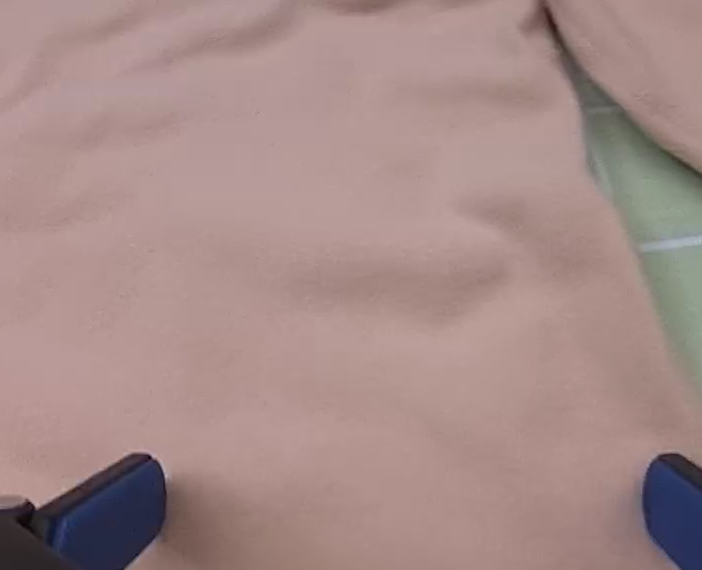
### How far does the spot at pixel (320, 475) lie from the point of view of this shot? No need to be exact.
16 centimeters

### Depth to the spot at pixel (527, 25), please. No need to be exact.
21 centimeters

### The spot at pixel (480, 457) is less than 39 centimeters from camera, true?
yes

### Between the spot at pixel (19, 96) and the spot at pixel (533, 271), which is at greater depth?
the spot at pixel (19, 96)

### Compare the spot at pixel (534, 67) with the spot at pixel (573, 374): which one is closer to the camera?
the spot at pixel (573, 374)

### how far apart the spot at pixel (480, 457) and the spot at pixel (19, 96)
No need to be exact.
19 centimeters

